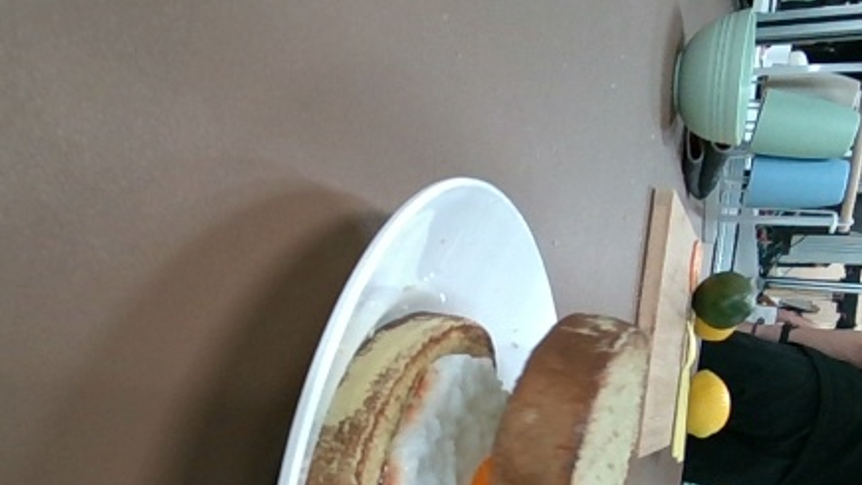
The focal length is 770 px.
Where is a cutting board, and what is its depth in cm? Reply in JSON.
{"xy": [672, 248], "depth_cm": 71.2}
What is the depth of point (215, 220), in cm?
16.0
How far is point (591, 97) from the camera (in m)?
0.43
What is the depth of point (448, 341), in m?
0.20
